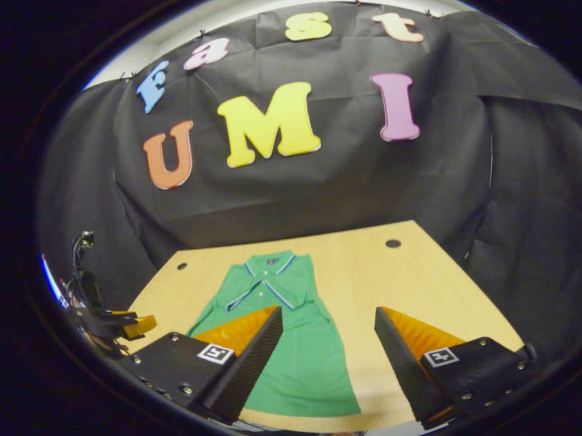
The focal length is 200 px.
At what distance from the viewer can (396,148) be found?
60.1 cm

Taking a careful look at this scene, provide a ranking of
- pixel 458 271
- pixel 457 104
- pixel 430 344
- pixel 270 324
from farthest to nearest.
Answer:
pixel 457 104
pixel 458 271
pixel 270 324
pixel 430 344

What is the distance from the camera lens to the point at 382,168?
2.101ft

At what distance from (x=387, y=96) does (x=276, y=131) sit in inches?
17.11

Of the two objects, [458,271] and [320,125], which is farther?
[320,125]

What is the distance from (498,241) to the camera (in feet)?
1.60

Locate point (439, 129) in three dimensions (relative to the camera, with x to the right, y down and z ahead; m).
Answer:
(0.541, -0.398, 0.533)

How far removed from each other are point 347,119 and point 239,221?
60.3cm

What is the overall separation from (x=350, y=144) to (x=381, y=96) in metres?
0.26

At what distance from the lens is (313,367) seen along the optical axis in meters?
0.27

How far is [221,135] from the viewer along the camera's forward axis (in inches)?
26.95

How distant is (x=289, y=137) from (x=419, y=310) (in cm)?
71.1

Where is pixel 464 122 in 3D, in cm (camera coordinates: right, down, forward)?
(66.2, -45.6, 48.1)

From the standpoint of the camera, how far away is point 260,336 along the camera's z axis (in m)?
0.10

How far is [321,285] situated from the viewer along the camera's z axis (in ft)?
1.68

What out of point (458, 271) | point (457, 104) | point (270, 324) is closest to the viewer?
point (270, 324)

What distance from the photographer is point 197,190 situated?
0.77 metres

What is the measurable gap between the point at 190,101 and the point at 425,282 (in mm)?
1124

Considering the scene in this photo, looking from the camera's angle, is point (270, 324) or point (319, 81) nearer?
point (270, 324)

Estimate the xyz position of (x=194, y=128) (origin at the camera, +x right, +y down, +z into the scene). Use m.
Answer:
(-0.419, -0.408, 0.676)

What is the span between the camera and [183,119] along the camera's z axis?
664mm

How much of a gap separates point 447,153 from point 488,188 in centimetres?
26.9

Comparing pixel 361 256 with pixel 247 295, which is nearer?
pixel 247 295
